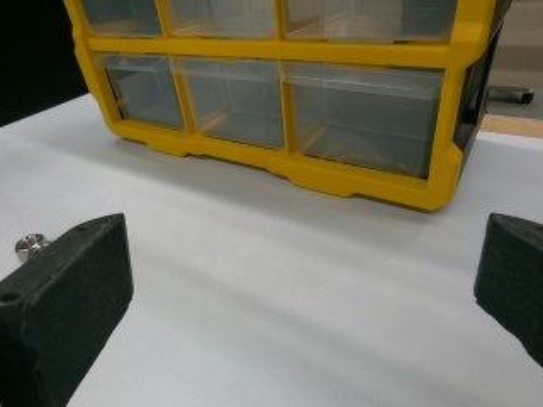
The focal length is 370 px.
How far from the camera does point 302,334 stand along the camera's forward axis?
0.203 meters

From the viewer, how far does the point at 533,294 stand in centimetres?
7.8

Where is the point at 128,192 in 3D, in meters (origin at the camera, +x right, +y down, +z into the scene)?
(-0.137, -0.011, 0.352)

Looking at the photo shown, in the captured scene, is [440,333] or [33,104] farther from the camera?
[33,104]

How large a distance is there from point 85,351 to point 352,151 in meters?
0.254

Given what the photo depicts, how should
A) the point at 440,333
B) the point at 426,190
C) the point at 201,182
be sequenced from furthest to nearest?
the point at 201,182 > the point at 426,190 > the point at 440,333

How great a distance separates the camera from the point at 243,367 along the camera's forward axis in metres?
0.191

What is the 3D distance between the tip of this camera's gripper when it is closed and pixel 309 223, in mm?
172

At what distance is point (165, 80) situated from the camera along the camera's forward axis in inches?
14.53

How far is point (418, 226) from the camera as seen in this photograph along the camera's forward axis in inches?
10.44

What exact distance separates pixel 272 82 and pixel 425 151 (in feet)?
0.427

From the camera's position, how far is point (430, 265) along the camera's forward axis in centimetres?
23.4

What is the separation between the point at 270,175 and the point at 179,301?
0.156m

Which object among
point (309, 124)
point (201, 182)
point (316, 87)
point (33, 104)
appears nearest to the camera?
point (316, 87)

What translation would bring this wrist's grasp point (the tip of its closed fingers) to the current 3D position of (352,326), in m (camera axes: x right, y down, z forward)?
(0.036, 0.062, 0.092)

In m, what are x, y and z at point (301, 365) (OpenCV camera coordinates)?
(0.015, 0.083, 0.188)

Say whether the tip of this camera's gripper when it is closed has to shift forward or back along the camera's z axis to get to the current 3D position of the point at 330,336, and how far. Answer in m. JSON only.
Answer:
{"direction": "forward", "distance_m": 0.088}

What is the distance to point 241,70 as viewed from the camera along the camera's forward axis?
29.6 cm

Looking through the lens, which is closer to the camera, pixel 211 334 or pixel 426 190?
pixel 211 334

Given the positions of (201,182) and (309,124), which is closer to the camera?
(309,124)

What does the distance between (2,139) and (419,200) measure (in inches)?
21.40

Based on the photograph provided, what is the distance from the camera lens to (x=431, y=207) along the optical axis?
264mm

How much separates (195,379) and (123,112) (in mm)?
349

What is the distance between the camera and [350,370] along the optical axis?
0.183 metres

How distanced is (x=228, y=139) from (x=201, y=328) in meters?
0.204

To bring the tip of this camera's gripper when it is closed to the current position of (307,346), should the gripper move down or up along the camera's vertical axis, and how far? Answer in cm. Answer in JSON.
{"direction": "down", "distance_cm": 7.0}

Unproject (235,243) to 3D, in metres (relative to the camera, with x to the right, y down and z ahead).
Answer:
(-0.027, 0.029, 0.273)
